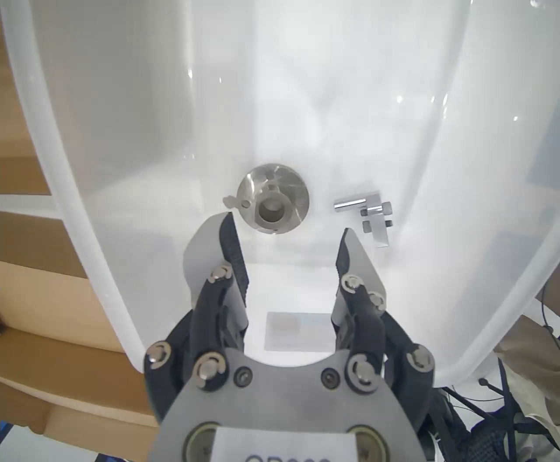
> What's the z-distance of the round grey metal flange seen at (274, 204) from the camera?
16.3 centimetres.
> Need the closer of point (345, 321) and the translucent bin seen at (438, 100) to the camera.
Point (345, 321).
> In this picture, how far from the camera is point (71, 281)?
20.3 centimetres.
> what is distance of point (190, 183) to the camera
15.9 centimetres.
> What distance is point (113, 273) from the camera at?
8.9 centimetres.
> Compute the depth of point (214, 224) in camera coordinates.
11.0 centimetres.
> Which object, point (324, 110) or point (145, 403), has more distance to the camera?
Point (145, 403).
> How much distance lies between the translucent bin seen at (438, 100) and the round grey metal flange seen at (274, 204), point to point?
13.4 centimetres.
